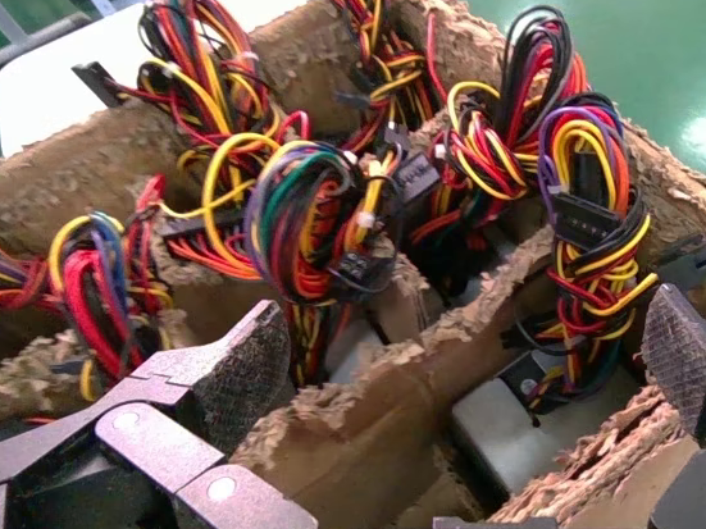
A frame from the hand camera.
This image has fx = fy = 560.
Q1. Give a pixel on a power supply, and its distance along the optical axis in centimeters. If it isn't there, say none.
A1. (x=520, y=428), 25.4 centimeters

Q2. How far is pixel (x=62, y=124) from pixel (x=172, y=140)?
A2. Around 58.4 centimeters, point to point.

